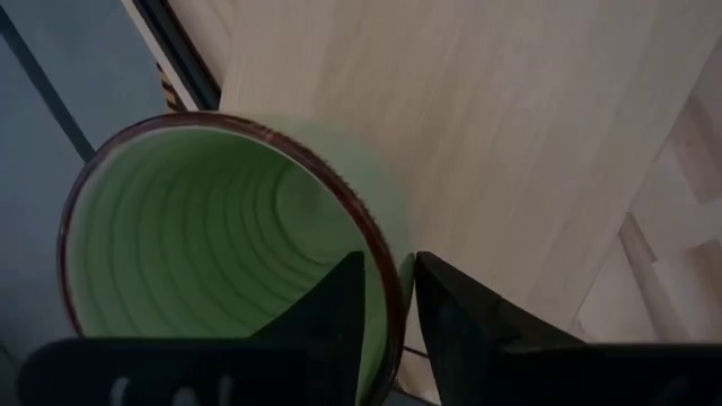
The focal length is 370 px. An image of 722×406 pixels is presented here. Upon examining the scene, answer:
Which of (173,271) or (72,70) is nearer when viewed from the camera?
(173,271)

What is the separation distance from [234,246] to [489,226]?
113mm

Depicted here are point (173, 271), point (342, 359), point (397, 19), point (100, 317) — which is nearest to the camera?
point (342, 359)

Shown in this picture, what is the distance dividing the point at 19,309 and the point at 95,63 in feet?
4.201

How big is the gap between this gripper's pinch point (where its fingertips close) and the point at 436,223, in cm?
6.7

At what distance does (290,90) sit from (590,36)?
127 mm

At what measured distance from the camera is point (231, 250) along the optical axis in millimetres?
155

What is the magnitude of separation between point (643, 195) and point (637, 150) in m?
0.172

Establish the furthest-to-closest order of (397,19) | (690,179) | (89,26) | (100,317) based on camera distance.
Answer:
(89,26) → (690,179) → (397,19) → (100,317)

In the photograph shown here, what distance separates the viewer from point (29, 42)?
54.66 inches

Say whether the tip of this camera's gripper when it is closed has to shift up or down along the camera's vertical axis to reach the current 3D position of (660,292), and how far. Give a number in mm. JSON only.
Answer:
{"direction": "down", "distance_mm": 51}

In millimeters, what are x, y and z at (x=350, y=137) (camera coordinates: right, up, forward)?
(-6, 32, 170)

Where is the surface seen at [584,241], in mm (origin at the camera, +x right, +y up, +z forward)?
(97, -15, 159)

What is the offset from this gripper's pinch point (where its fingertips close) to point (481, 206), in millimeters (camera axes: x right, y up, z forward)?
(43, 19, 56)

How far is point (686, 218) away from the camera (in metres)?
0.278

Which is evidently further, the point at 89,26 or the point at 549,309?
the point at 89,26

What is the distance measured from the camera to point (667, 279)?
0.952 ft

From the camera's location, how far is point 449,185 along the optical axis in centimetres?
16.6

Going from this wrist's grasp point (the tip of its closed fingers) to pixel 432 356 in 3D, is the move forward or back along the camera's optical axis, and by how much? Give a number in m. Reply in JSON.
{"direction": "back", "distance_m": 0.019}

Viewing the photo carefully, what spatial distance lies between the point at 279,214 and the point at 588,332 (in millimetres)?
292

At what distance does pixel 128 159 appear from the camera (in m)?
0.100

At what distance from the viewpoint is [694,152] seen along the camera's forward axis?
26.7 cm

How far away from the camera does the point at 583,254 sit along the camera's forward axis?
0.526 ft

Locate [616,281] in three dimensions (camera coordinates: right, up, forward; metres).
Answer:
(0.209, -0.062, 0.299)

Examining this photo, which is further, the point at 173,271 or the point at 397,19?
the point at 397,19

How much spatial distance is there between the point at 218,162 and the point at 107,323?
0.062 meters

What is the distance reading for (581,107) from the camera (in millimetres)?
147
